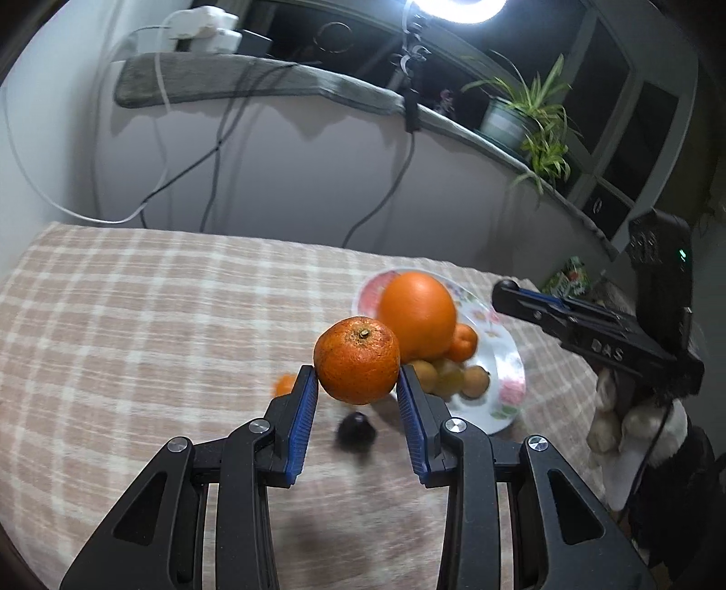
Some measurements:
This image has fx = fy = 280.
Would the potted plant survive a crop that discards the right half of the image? no
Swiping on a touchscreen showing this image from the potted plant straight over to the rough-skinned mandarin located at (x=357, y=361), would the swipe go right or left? left
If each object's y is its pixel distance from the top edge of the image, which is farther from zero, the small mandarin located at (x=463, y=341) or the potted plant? the small mandarin
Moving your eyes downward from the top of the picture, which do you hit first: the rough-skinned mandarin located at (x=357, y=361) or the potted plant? the potted plant
